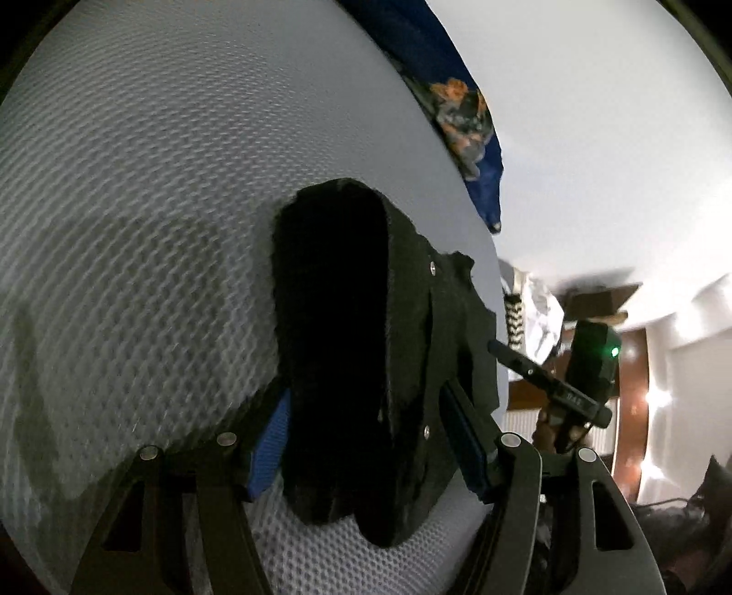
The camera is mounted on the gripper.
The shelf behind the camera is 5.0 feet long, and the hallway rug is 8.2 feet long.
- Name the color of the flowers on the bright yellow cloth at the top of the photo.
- The cloth is dark blue; its flowers are orange.
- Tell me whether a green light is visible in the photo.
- Yes, a green light is visible.
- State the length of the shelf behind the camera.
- The shelf behind the camera is 5.0 feet long.
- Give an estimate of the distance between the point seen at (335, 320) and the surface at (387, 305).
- 0.024 m
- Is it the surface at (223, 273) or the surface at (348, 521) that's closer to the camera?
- The surface at (223, 273)
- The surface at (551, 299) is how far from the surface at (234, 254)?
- 1.773 m
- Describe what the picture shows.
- A wrist-camera view shows a gripper over a dark, buttoned piece of clothing on a grey textured surface, with another robot arm at the right.
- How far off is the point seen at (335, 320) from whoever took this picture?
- 0.112 m
